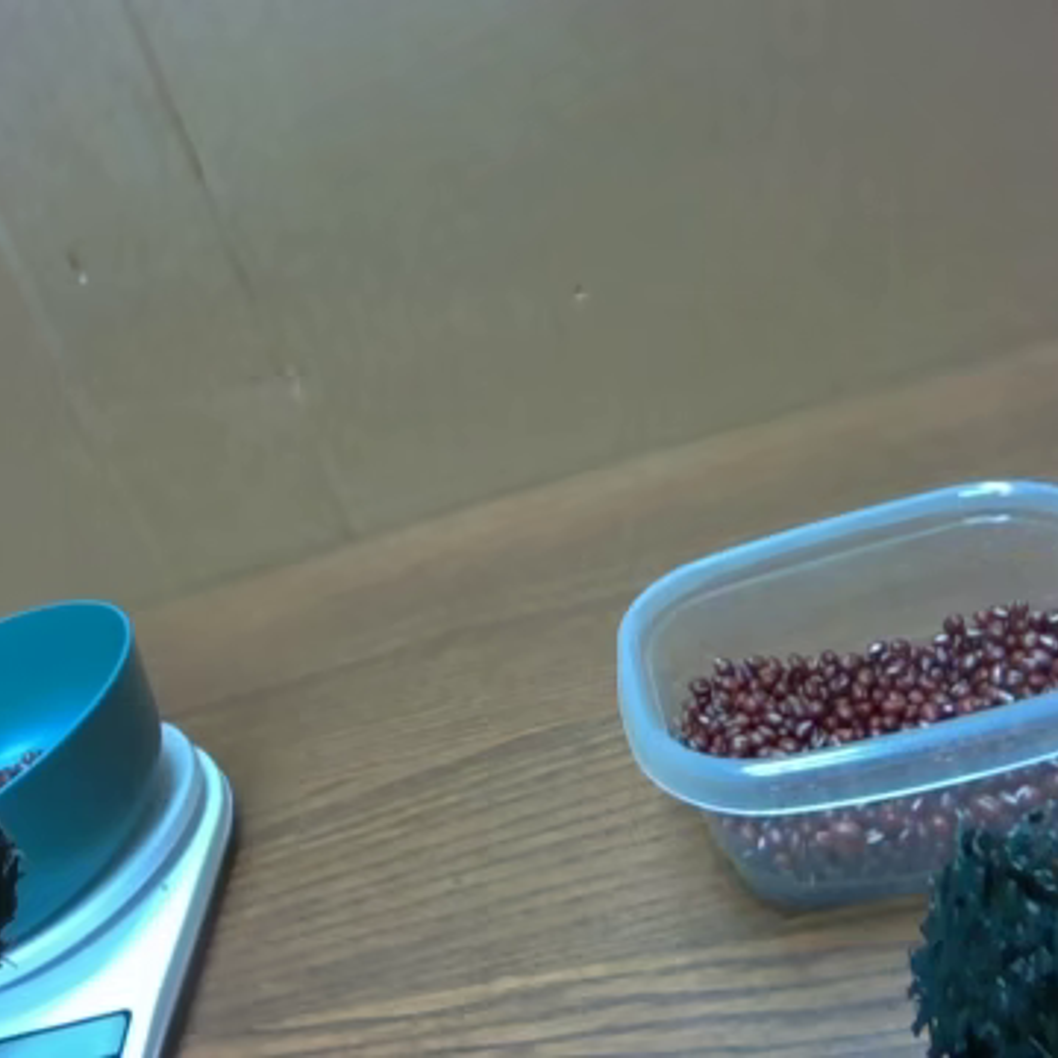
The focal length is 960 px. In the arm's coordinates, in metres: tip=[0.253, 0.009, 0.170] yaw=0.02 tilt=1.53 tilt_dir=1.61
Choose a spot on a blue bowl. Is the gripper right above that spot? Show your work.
Blue bowl: pixel (33, 686)
Spot straight below the gripper: below the image
Gap right in the image ≈ -0.259 m
Gap up in the image ≈ 0.287 m
Image right, in the arm's axes = (cos(yaw), sin(yaw)) = (cos(0.02), sin(0.02)) = (1.000, 0.020)
Image up, in the arm's axes = (-sin(yaw), cos(yaw)) = (-0.020, 1.000)
Move = gap right × image right + gap up × image up = -0.259 × (1.000, 0.020) + 0.287 × (-0.020, 1.000) = (-0.265, 0.282) m
Target = tip + move = (0.253, 0.009) + (-0.265, 0.282) = (-0.012, 0.291) m
Distance to move = √((-0.265)² + 0.282²) = 0.387 m
Lined up (within 0.02 m)? 0.387 ≥ 0.02, so no
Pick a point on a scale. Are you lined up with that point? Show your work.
Scale: pixel (92, 974)
Spot straight below the gripper: below the image
Gap right in the image ≈ -0.202 m
Gap up in the image ≈ 0.157 m
Image right, in the arm's axes = (cos(yaw), sin(yaw)) = (cos(0.02), sin(0.02)) = (1.000, 0.020)
Image up, in the arm's axes = (-sin(yaw), cos(yaw)) = (-0.020, 1.000)
Move = gap right × image right + gap up × image up = -0.202 × (1.000, 0.020) + 0.157 × (-0.020, 1.000) = (-0.205, 0.153) m
Target = tip + move = (0.253, 0.009) + (-0.205, 0.153) = (0.048, 0.162) m
Distance to move = √((-0.205)² + 0.153²) = 0.256 m
Lined up (within 0.02 m)? 0.256 ≥ 0.02, so no
